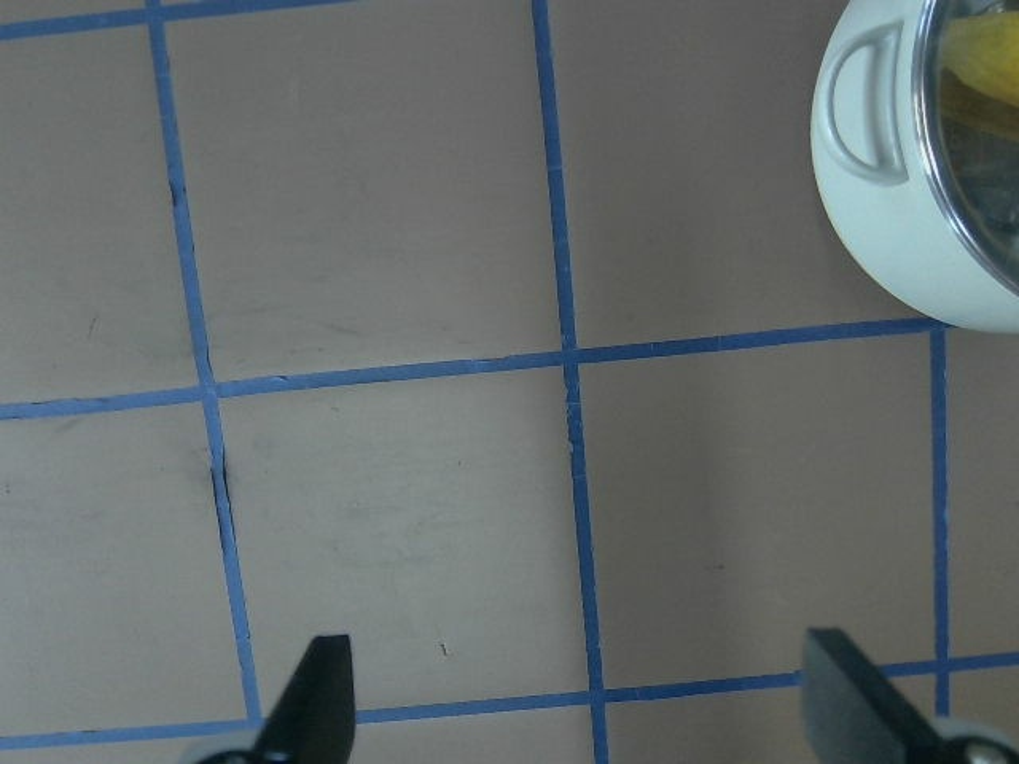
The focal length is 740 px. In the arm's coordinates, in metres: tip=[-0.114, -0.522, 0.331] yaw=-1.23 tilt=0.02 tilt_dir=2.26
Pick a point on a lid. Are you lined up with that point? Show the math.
Lid: at (967, 46)
Where the gripper would land: (540, 415)
Offset right in the image ≈ 0.223 m
Offset up in the image ≈ 0.205 m
Image right, in the arm's axes = (cos(yaw), sin(yaw)) = (cos(-1.23), sin(-1.23)) = (0.334, -0.942)
Image up, in the arm's axes = (-sin(yaw), cos(yaw)) = (0.942, 0.334)
Move = offset right × image right + offset up × image up = 0.223 × (0.334, -0.942) + 0.205 × (0.942, 0.334) = (0.268, -0.142) m
Target = tip + move = (-0.114, -0.522) + (0.268, -0.142) = (0.154, -0.664) m
Distance to move = √(0.268² + (-0.142)²) = 0.303 m
Lined up (within 0.02 m)? 0.303 ≥ 0.02, so no
